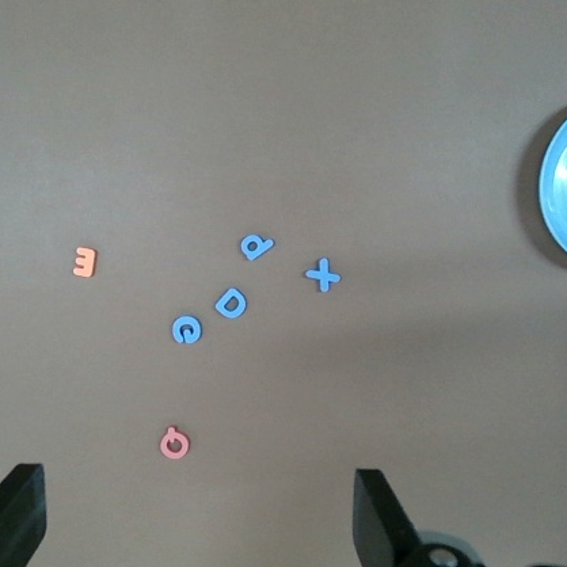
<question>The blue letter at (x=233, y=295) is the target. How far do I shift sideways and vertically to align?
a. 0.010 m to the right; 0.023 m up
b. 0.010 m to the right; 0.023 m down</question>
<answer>a</answer>
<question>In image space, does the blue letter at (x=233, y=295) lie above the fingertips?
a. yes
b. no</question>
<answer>a</answer>
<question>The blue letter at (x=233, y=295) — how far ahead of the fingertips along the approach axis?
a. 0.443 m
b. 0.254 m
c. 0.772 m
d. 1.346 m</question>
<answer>a</answer>
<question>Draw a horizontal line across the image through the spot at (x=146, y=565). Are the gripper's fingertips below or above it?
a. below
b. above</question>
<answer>b</answer>
